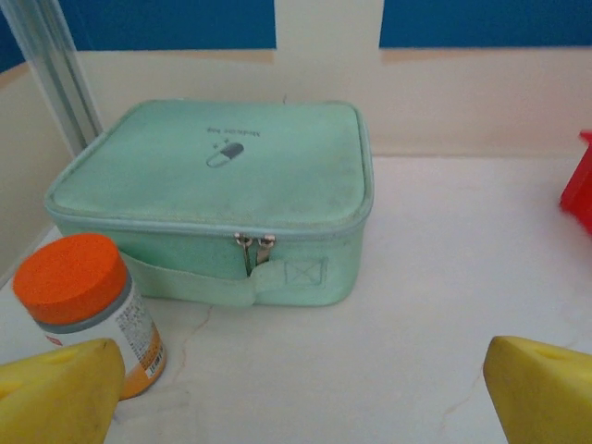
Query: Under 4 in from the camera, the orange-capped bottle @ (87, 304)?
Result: no
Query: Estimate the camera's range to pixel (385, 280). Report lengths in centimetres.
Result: I'd estimate 32.2 cm.
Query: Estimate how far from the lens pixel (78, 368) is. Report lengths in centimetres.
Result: I'd estimate 7.9 cm.
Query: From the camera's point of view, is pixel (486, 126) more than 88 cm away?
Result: no
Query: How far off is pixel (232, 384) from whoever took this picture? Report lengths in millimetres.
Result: Depth: 251 mm.
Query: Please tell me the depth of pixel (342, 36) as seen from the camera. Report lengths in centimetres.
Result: I'd estimate 42.4 cm.
